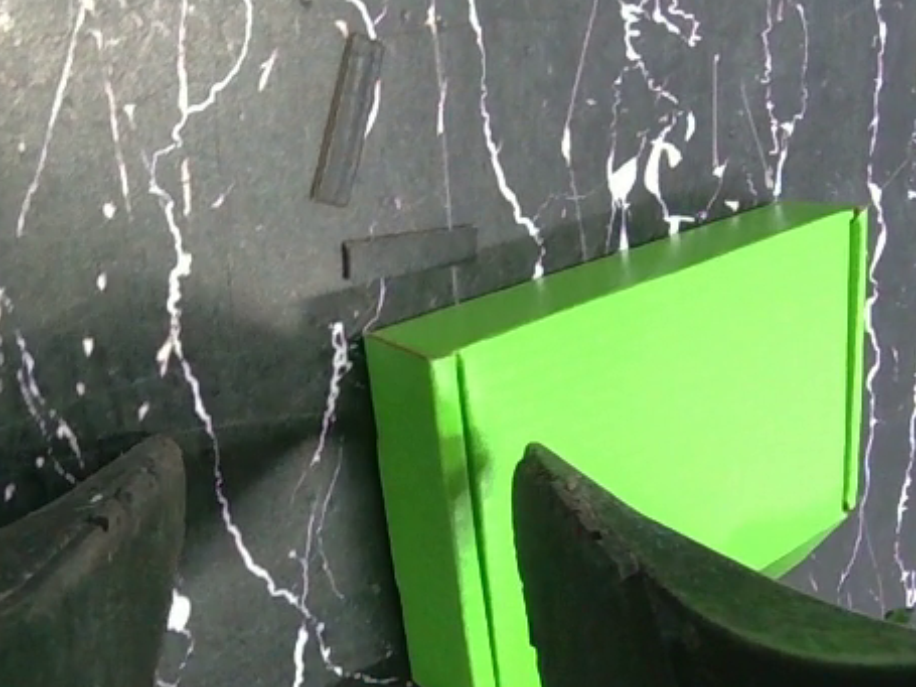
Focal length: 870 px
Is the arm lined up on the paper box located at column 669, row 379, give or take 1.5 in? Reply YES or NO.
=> NO
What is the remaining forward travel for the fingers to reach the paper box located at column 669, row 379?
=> approximately 3 cm
